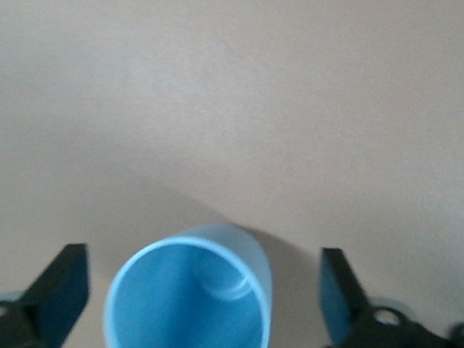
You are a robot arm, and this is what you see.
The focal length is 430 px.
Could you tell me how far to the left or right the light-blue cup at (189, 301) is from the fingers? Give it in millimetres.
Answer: 17 mm to the left, approximately.
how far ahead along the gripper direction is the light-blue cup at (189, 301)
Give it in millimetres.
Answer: Estimated 107 mm.
